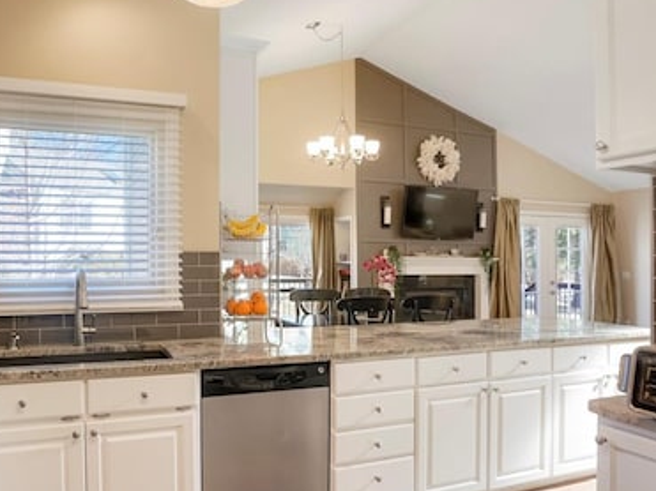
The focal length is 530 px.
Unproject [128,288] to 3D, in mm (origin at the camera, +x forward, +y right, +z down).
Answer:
(2816, -1099, 238)

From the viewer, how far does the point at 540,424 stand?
123 inches

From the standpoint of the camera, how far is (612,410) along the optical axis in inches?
65.5

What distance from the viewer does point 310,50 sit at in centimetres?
586

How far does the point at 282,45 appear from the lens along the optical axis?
5.25 metres

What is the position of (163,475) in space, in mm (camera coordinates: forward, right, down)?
(2208, -714, 998)

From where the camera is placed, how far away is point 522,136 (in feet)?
25.7

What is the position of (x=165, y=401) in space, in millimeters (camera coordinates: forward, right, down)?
(2224, -708, 678)

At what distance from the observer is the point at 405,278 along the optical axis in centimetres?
705

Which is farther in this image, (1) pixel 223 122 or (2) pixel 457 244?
(2) pixel 457 244

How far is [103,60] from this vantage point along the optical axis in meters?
2.80

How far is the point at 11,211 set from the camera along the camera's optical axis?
2.58 m

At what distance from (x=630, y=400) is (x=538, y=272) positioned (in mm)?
7038

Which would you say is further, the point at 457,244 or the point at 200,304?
the point at 457,244

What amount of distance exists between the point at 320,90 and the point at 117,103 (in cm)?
417

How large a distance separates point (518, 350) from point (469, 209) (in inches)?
182

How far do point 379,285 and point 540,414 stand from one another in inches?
143

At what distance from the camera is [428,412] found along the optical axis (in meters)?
2.79

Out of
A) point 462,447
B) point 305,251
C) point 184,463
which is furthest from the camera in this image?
point 305,251

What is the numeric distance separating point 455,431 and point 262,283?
1.31 metres

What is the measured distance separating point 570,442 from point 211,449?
214cm

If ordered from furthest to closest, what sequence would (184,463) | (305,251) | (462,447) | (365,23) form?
1. (305,251)
2. (365,23)
3. (462,447)
4. (184,463)

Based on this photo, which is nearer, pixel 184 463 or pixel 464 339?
pixel 184 463
